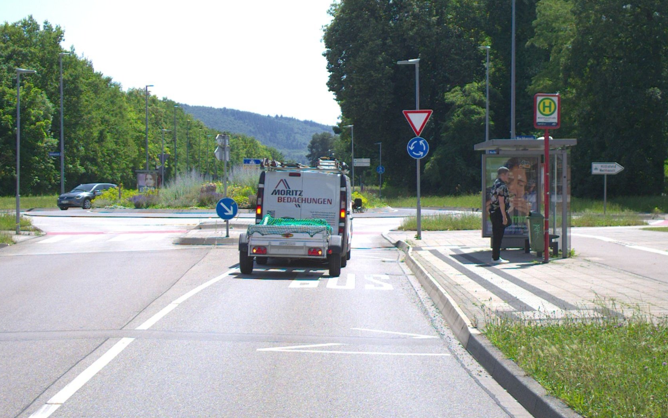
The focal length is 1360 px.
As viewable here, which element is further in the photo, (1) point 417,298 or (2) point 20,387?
(1) point 417,298

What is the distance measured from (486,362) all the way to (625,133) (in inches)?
2732

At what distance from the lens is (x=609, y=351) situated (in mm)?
11588

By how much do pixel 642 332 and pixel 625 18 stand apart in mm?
66085

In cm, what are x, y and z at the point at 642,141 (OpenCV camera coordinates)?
(1794, -388, 7902)

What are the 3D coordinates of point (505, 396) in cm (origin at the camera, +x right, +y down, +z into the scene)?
(131, 143, 1042)

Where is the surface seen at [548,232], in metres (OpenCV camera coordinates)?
(3.91, 0.42, 24.83)

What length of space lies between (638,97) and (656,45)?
344 cm

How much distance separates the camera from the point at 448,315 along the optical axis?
17508 millimetres

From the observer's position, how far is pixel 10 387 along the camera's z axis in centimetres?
1040

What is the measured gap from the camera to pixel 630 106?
77375 mm

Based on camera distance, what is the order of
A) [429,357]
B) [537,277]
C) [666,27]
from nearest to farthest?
[429,357] → [537,277] → [666,27]

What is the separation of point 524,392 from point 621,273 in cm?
1357

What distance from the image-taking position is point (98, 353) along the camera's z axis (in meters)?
12.5

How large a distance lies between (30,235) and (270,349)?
30.7 m

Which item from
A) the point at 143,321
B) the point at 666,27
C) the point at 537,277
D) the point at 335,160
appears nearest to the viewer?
the point at 143,321

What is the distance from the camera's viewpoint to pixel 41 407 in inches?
365

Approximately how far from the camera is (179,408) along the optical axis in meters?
9.49

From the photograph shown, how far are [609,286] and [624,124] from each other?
204 ft

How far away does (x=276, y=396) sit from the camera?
1016 cm

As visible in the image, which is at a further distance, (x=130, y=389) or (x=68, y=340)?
(x=68, y=340)

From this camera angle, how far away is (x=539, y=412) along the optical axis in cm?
942

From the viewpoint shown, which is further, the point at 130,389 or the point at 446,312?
the point at 446,312
